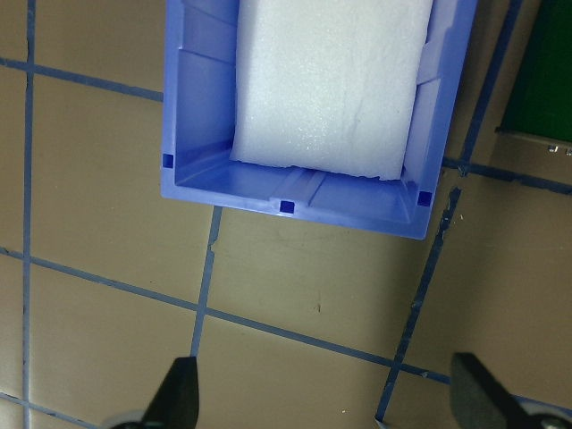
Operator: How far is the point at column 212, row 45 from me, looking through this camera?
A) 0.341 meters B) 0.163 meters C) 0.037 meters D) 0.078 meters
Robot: A)
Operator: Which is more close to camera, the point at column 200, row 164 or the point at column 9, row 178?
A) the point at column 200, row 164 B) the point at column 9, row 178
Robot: A)
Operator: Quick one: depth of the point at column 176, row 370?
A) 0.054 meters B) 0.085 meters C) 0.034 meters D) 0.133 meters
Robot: D)
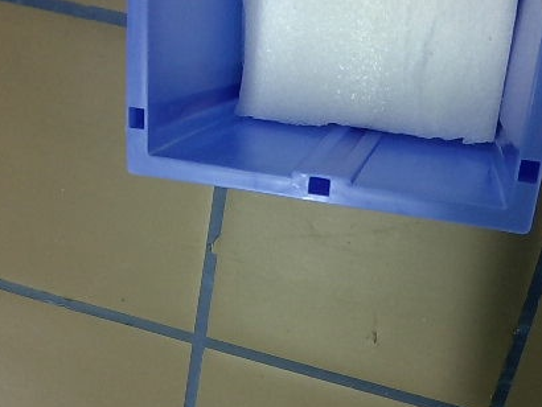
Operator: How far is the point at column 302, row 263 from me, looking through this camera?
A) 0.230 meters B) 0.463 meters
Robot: B)
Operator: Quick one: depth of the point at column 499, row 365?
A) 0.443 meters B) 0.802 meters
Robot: A)
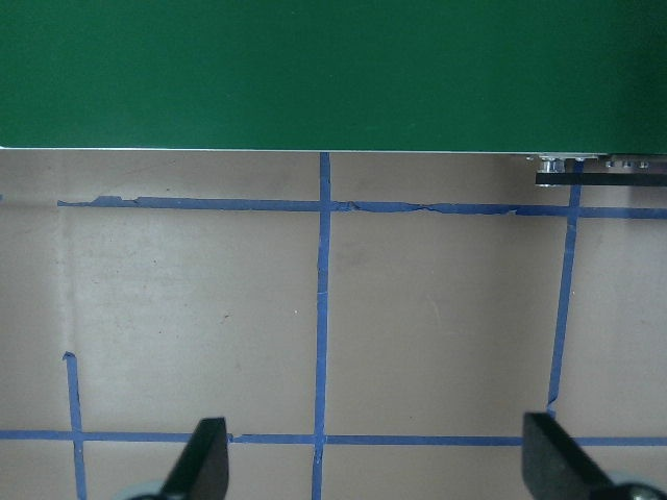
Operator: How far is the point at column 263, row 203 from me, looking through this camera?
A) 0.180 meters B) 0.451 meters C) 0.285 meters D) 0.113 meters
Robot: B)
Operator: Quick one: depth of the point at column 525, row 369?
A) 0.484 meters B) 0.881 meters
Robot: A)
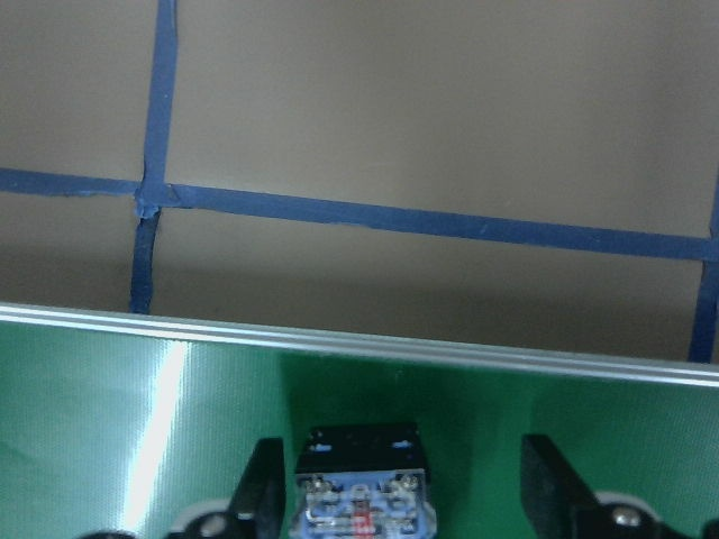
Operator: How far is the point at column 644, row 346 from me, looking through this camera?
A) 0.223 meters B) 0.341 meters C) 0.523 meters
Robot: A)
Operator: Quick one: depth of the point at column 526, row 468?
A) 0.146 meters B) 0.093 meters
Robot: A)
